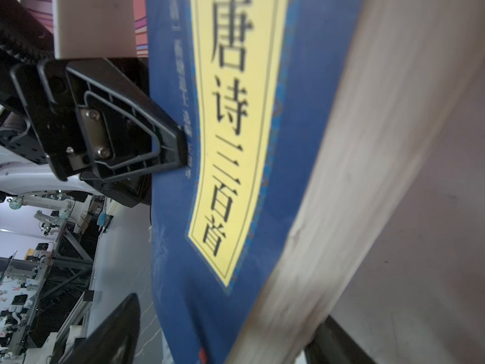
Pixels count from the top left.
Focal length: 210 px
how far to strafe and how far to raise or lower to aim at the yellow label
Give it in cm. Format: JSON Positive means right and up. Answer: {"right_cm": 0.4, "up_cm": 9.7}
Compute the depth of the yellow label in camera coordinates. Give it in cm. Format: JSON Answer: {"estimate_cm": 5.1}
